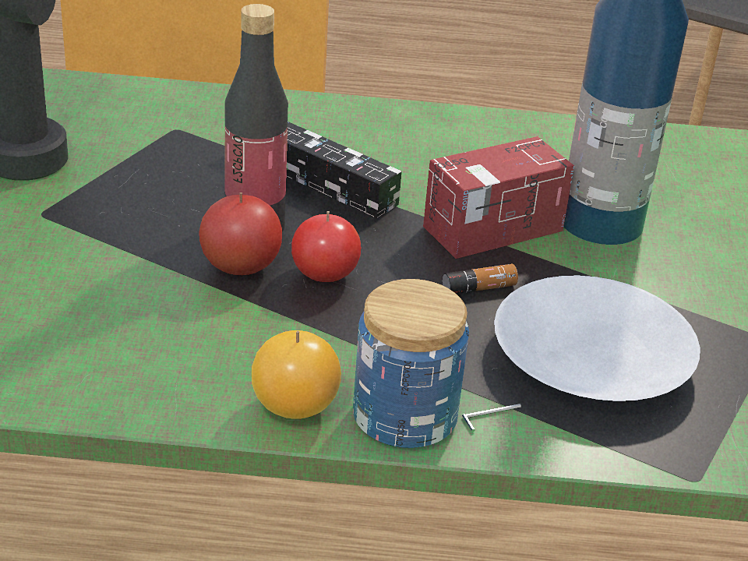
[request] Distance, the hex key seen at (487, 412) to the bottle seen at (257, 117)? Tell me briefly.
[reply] Roughly 35.2 cm.
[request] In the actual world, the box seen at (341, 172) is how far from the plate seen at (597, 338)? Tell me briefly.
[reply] Somewhere around 32.6 cm.
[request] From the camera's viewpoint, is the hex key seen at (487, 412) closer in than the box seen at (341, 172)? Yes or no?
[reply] Yes
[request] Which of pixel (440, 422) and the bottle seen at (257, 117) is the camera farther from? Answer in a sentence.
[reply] It's the bottle seen at (257, 117).
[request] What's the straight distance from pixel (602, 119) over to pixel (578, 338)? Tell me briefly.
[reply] 22.2 cm
